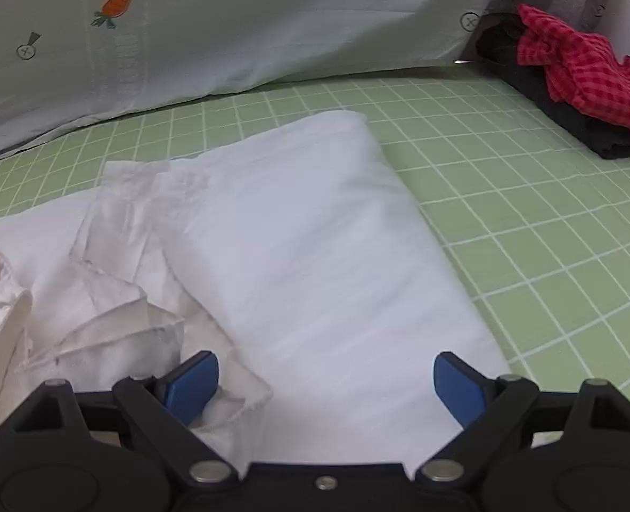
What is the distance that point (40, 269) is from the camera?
0.777 feet

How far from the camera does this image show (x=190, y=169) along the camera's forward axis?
29.7 cm

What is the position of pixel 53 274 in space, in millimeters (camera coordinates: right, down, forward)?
(-184, 13, 234)

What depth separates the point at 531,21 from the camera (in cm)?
35.4

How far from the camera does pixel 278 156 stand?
0.290 meters

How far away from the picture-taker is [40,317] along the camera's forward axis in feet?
0.696

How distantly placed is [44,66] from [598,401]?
0.581 meters

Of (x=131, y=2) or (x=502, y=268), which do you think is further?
(x=131, y=2)

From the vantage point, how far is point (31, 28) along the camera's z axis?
324 mm

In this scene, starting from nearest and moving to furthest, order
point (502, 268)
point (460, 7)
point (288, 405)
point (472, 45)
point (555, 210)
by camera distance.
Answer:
point (288, 405) → point (502, 268) → point (555, 210) → point (460, 7) → point (472, 45)

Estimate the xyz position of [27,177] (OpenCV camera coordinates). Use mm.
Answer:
(-336, -92, 365)

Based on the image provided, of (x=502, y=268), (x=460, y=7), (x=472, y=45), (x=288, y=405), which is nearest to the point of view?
(x=288, y=405)

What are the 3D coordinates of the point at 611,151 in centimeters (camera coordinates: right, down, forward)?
(33.1, -11.8, 34.0)

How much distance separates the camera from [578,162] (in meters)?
0.336

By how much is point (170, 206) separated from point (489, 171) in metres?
0.268

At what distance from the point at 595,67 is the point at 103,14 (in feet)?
1.804

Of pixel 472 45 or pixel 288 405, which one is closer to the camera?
pixel 288 405

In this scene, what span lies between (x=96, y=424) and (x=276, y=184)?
213 mm

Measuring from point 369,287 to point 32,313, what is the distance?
0.218 metres

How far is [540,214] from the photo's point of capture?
27.9 cm

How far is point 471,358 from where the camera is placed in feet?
0.559

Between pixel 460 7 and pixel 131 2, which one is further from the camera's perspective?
pixel 460 7

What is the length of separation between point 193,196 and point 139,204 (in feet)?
0.136
